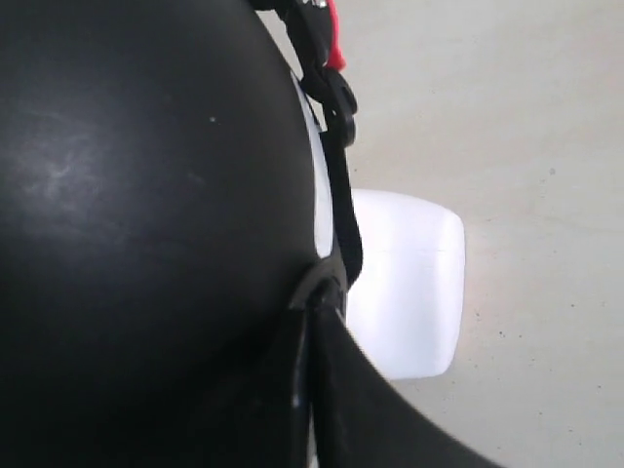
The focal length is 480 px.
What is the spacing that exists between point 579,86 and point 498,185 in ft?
0.294

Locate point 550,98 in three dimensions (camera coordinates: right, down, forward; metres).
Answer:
(0.179, -0.087, 0.363)

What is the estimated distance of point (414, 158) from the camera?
0.416 metres

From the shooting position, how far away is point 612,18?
0.348 meters

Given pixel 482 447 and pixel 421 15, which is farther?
pixel 421 15

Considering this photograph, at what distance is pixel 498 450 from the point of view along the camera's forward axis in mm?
338

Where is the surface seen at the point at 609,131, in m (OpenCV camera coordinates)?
(0.208, -0.058, 0.337)

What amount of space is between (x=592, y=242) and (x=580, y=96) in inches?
4.21

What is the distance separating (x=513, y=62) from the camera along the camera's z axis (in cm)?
38.4

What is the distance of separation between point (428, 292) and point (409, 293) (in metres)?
0.013

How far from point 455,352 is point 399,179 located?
14.9cm

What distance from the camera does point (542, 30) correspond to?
37.6cm

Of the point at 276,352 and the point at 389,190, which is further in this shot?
the point at 389,190

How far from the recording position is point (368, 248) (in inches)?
13.09

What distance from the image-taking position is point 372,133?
1.461ft

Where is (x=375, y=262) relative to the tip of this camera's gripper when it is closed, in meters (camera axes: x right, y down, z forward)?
(0.045, 0.001, 0.211)

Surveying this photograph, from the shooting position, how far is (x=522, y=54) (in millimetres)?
381

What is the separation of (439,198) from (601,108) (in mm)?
128

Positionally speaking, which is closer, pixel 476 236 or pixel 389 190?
pixel 476 236

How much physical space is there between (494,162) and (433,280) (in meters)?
0.118

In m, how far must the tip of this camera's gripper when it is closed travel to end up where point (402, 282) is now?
0.218

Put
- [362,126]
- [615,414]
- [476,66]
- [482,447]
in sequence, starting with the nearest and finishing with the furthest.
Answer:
[615,414], [482,447], [476,66], [362,126]

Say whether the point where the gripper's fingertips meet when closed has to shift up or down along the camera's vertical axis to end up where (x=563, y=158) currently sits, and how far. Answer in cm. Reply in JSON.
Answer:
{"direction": "up", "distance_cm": 7.3}

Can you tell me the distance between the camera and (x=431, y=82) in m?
0.421

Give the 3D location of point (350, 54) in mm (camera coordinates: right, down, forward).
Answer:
(39, -160, 478)

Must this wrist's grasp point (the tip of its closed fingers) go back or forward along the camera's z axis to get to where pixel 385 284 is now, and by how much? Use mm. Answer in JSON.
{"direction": "forward", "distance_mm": 211}

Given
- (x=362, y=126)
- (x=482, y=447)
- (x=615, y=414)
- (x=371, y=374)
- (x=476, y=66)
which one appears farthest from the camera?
(x=362, y=126)
